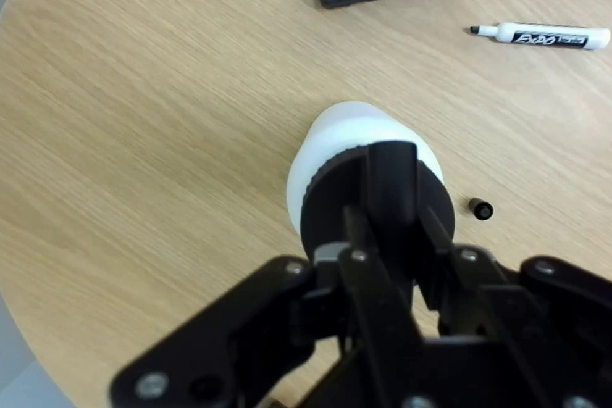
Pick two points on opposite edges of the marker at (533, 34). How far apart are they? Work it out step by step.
Physical span ≈ 11.9 cm
Opposite edges: (470, 29), (609, 40)
Span in the image = √((609 - 470)² + (40 - 29)²) = 139 px
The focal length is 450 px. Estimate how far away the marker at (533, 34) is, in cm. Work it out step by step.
Depth = focal length · physical span / span in the image = 450 · 11.9 / 139 = 38.5 cm
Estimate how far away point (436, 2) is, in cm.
41.3
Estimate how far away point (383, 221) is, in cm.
15.3
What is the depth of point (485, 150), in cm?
44.0
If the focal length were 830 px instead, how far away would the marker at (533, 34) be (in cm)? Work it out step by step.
Depth = focal length · physical span / span in the image = 830 · 11.9 / 139 = 71.1 cm
